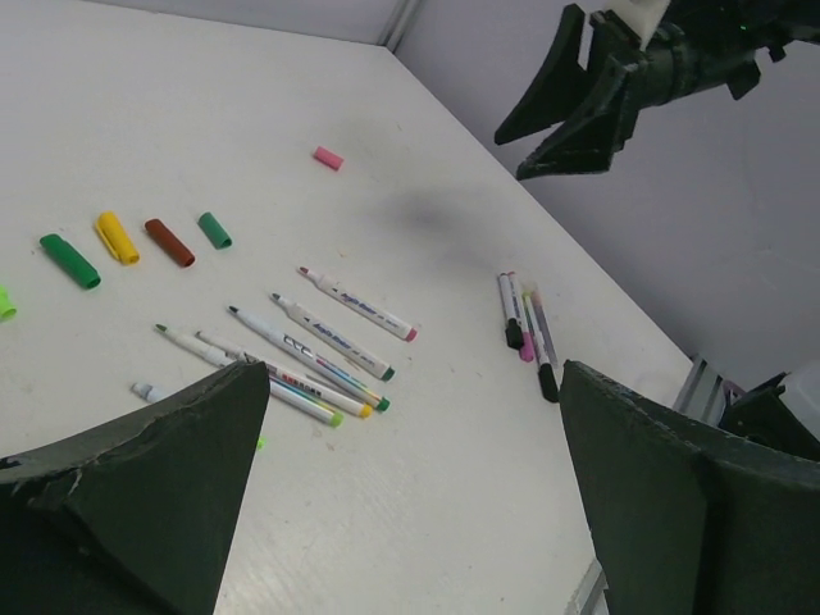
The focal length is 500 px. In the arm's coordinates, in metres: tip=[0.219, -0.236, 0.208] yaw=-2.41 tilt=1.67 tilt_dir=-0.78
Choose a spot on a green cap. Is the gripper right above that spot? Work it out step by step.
Green cap: at (58, 249)
Going straight down, the gripper lands at: (236, 570)
Offset right in the picture: about -0.162 m
Offset up in the picture: about 0.156 m
Picture right, in the arm's axes = (cos(yaw), sin(yaw)) = (cos(-2.41), sin(-2.41)) = (-0.744, -0.668)
Picture up, in the arm's axes = (-sin(yaw), cos(yaw)) = (0.668, -0.744)
Move = offset right * picture right + offset up * picture up = -0.162 * (-0.744, -0.668) + 0.156 * (0.668, -0.744) = (0.225, -0.008) m
Goal = tip + move = (0.219, -0.236) + (0.225, -0.008) = (0.444, -0.244) m
Length of the move = sqrt(0.225^2 + (-0.008)^2) = 0.225 m
Lined up (within 0.02 m)? 0.225 >= 0.02, so no
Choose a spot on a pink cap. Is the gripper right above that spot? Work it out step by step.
Pink cap: at (326, 156)
Going straight down, the gripper lands at: (236, 570)
Offset right in the picture: about -0.020 m (as if seen from straight overhead; perspective puts the point's pixel right of the landing spot)
Offset up in the picture: about 0.407 m
Picture right, in the arm's axes = (cos(yaw), sin(yaw)) = (cos(-2.41), sin(-2.41)) = (-0.744, -0.668)
Picture up, in the arm's axes = (-sin(yaw), cos(yaw)) = (0.668, -0.744)
Move = offset right * picture right + offset up * picture up = -0.020 * (-0.744, -0.668) + 0.407 * (0.668, -0.744) = (0.287, -0.289) m
Goal = tip + move = (0.219, -0.236) + (0.287, -0.289) = (0.506, -0.525) m
Length of the move = sqrt(0.287^2 + (-0.289)^2) = 0.407 m
Lined up (within 0.02 m)? 0.407 >= 0.02, so no
